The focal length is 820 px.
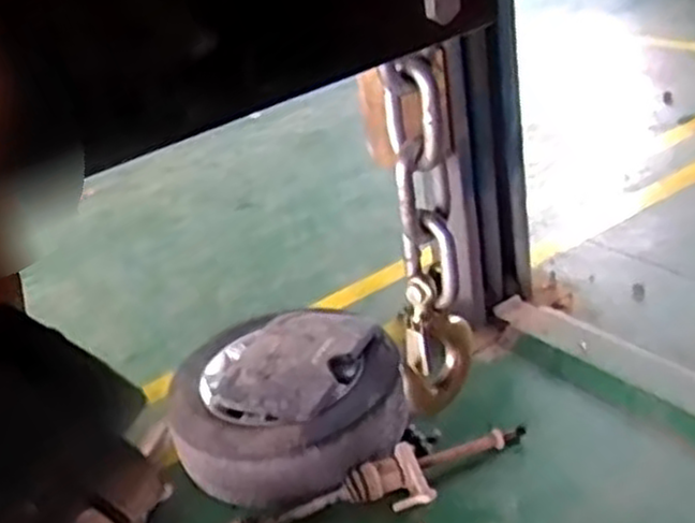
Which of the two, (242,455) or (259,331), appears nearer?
(242,455)

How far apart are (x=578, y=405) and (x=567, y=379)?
0.105 m

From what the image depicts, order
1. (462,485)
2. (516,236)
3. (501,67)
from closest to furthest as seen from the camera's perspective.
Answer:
1. (462,485)
2. (501,67)
3. (516,236)

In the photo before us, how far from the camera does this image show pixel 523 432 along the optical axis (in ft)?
7.344

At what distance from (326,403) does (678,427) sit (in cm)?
97.6

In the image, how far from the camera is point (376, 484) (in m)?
2.060

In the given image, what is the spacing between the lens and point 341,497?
206.8 cm

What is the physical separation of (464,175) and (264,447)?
3.322 feet

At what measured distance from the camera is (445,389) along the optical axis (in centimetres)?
58.2

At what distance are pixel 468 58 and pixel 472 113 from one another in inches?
6.78

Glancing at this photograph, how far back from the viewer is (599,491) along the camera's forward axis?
2.107 metres

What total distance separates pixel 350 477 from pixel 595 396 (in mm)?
805

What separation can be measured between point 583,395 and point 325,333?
2.579 feet

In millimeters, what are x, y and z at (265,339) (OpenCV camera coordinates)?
(-237, 226, 2359)

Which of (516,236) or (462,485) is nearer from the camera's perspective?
(462,485)

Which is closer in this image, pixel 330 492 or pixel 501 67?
pixel 330 492

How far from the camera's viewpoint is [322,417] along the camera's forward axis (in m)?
2.053

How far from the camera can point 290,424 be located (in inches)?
81.98

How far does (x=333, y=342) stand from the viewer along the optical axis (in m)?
2.239

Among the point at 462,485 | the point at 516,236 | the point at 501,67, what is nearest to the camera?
the point at 462,485

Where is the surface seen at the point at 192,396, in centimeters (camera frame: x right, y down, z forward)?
(-41.6, 36.2, 219.4)

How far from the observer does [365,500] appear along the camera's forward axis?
6.770 feet

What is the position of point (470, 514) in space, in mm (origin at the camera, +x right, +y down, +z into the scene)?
(301, 621, 2011)
